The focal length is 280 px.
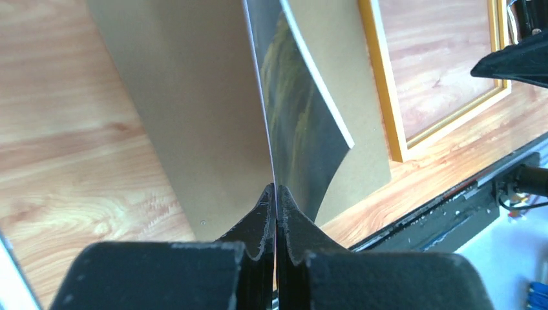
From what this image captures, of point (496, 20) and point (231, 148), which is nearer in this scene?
point (231, 148)

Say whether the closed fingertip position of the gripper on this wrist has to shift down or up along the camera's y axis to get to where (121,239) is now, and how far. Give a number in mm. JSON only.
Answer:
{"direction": "down", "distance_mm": 65}

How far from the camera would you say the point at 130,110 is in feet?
0.876

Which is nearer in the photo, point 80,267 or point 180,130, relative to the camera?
point 80,267

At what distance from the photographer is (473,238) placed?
59.8cm

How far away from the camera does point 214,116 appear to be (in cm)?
30.4

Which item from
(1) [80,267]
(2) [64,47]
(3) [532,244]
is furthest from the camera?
(3) [532,244]

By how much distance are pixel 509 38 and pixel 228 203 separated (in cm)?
63.8

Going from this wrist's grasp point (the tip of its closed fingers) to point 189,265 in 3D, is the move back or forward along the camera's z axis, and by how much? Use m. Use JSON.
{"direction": "back", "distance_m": 0.117}

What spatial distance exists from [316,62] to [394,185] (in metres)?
0.244

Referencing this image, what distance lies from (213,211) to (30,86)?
0.200 metres

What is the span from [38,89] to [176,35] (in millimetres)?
127

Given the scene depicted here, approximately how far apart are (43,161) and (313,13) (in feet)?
1.063

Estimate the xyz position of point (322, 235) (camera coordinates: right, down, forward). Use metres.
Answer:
(0.013, 0.023, 0.083)

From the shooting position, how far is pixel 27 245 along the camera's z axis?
246mm

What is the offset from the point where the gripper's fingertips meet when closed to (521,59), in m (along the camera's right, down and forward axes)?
(0.145, -0.076, 0.014)

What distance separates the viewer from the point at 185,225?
30.6 centimetres

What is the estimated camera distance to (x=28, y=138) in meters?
0.235

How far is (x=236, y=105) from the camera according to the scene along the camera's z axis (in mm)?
314

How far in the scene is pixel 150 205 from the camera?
0.943 ft

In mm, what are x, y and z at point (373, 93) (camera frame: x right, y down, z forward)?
(138, -93, 407)

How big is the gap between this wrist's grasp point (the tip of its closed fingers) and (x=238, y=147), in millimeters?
180

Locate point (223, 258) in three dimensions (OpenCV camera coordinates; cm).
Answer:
(-0.7, 1.2, 3.3)

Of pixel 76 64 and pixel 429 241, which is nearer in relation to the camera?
pixel 76 64

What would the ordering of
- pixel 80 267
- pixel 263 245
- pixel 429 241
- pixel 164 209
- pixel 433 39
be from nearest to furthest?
pixel 80 267 < pixel 263 245 < pixel 164 209 < pixel 433 39 < pixel 429 241

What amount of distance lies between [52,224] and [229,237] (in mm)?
260

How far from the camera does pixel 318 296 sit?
3.1 centimetres
